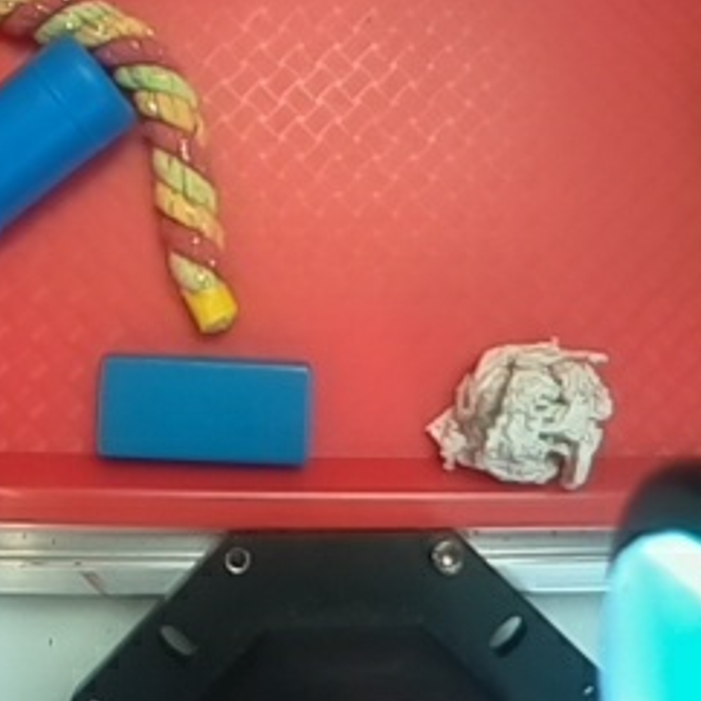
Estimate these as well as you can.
<question>Suppose the crumpled paper ball was accidentally set down in the flat blue block seen at x=207, y=409's spot. To return it, should it go left or right in this view?</question>
<answer>right</answer>
<question>Suppose wrapping paper unrolled sideways across the frame reached the crumpled paper ball first and the flat blue block seen at x=207, y=409 second. Which edge, left or right, did it start at?</question>
<answer>right</answer>
